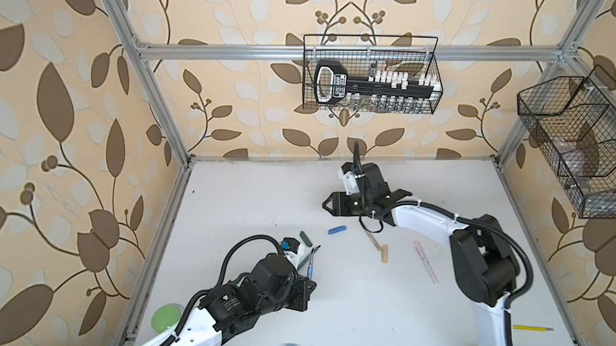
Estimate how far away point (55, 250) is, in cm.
68.5
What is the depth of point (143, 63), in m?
0.953
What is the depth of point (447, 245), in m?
0.555
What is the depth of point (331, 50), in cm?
91.4
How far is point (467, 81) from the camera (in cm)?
101.1
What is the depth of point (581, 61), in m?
0.880
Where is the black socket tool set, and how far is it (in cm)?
(332, 82), 84.8 cm
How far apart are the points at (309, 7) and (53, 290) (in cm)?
86.7
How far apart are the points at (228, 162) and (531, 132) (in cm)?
95.4
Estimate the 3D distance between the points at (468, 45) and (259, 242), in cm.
77.8
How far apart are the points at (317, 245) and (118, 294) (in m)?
0.554
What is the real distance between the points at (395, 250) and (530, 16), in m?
0.722
